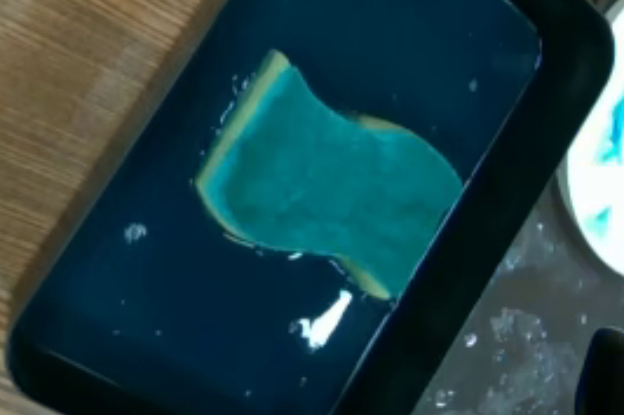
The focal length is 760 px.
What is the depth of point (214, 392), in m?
0.349
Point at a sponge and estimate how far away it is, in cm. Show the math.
Location: (329, 179)
Edge pixels: (287, 251), (367, 118)
Size in pixels = sqrt((367 - 287)^2 + (251 - 118)^2) = 155 px
Physical size: about 6.7 cm
Depth = focal length * physical size / size in pixels = 760 * 6.7 / 155 = 32.9 cm
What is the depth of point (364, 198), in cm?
33.2
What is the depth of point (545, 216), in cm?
40.9
